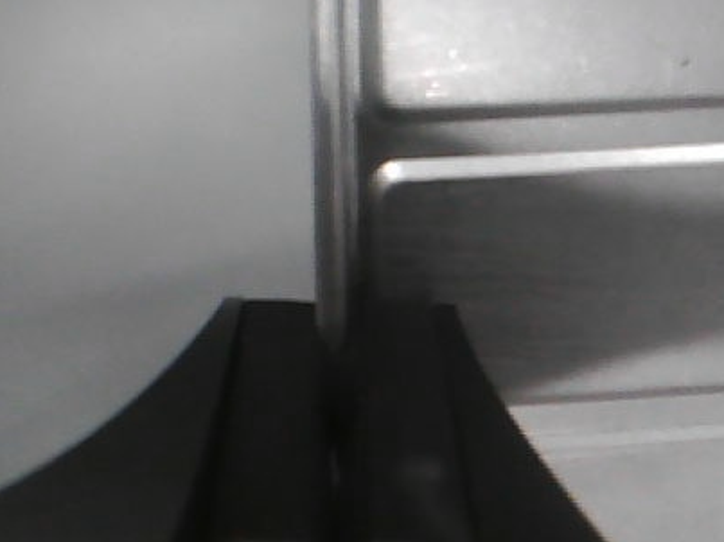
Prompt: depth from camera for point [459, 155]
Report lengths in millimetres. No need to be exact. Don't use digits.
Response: one hundred twenty-three millimetres

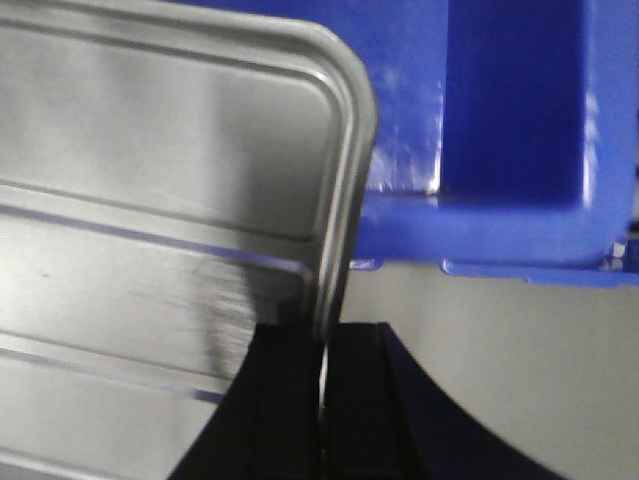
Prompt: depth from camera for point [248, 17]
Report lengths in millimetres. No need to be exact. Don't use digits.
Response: one hundred four millimetres

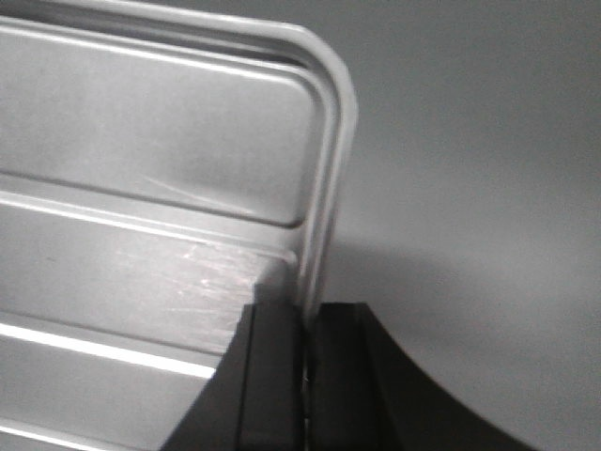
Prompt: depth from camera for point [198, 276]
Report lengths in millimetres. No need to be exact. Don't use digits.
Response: one hundred twenty-one millimetres

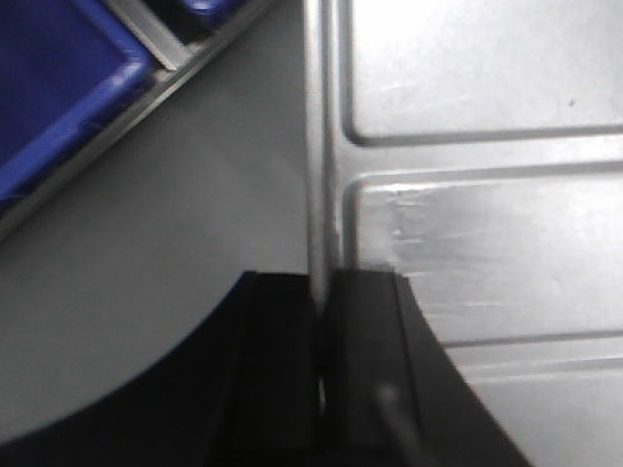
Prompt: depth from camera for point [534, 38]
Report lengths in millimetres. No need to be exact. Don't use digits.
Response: one hundred fifteen millimetres

